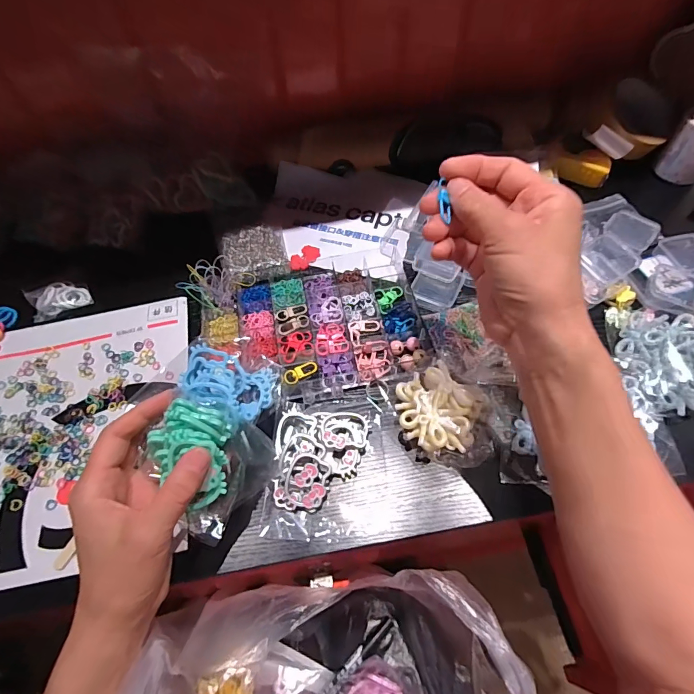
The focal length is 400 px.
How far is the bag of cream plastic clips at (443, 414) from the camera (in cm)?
32.6
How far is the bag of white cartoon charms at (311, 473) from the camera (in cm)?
32.2
